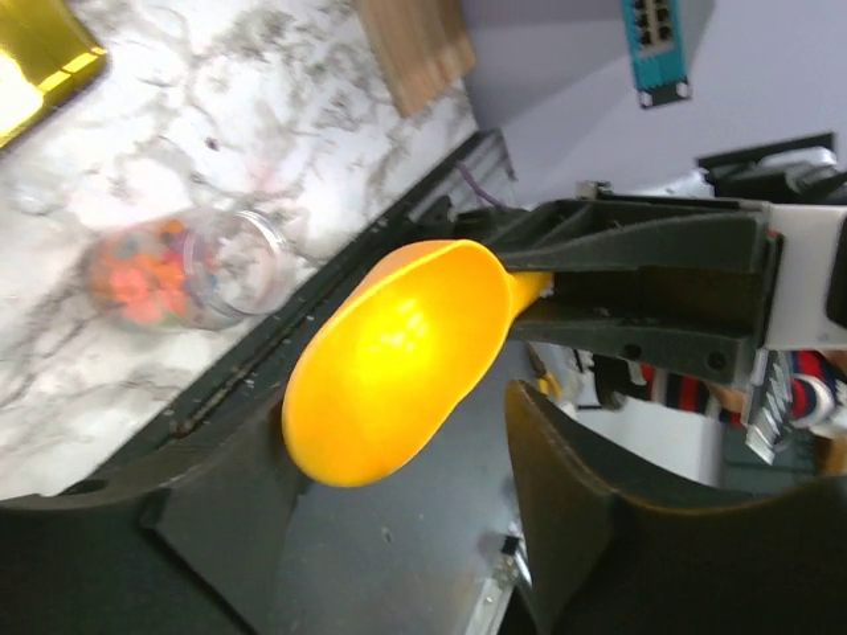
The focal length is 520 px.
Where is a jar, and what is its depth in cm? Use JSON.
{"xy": [192, 270], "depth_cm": 27.1}
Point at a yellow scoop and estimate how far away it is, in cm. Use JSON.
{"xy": [418, 331], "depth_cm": 18.3}
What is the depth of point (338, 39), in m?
0.537
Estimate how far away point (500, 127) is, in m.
0.829
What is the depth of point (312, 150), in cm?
50.3
